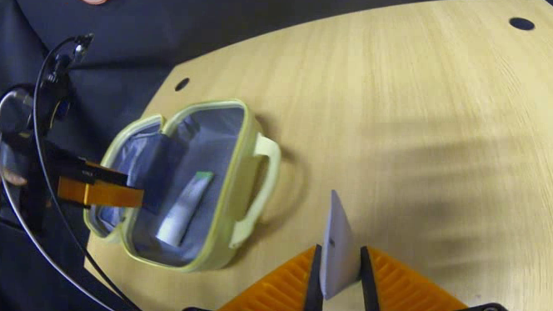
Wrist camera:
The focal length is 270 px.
the depth at the spot at pixel <256, 215>?
Answer:
0.315 meters.
the depth at the spot at pixel <544, 38>?
Answer:
0.257 meters.
the depth at the spot at pixel <221, 233>?
Answer:
0.302 meters.
